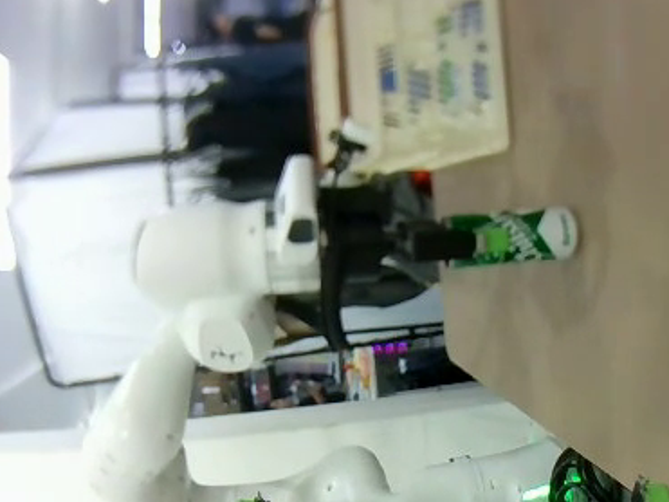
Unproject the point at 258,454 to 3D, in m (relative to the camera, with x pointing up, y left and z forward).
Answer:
(-0.576, 0.227, 1.830)

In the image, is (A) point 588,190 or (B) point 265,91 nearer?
(A) point 588,190

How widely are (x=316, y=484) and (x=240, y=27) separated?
3377 millimetres

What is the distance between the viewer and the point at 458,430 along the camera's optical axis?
73.59 inches

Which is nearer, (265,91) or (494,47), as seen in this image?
(494,47)

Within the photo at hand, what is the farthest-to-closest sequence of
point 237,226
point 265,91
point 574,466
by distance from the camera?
point 265,91 > point 574,466 > point 237,226

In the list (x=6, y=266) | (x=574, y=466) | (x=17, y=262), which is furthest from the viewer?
(x=6, y=266)

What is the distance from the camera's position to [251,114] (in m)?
1.85

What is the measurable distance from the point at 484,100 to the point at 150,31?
142.77 inches

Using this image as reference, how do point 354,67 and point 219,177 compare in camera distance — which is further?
point 219,177

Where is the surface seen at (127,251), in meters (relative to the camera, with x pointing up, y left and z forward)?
(0.005, 0.746, 2.299)

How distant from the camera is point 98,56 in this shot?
383.4 centimetres

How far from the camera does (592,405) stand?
0.61 metres

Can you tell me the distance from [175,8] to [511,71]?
11.500 feet

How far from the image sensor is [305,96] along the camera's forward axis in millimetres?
1858

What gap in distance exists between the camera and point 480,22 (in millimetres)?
748

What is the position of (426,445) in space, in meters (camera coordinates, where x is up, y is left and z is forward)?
(-0.567, -0.263, 1.863)

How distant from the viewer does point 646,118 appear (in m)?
0.48

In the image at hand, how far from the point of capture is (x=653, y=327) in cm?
49.4

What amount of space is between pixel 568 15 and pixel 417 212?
1116mm

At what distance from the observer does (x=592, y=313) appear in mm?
602

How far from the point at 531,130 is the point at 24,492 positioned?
1.80 m

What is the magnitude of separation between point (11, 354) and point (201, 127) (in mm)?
1512
